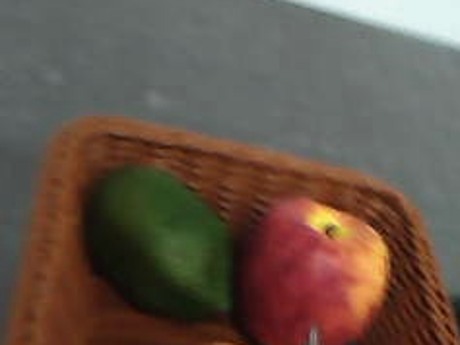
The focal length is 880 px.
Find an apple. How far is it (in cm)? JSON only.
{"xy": [313, 270], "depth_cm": 39.1}
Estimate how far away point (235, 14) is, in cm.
70.6
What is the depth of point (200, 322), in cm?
42.6
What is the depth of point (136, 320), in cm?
41.4
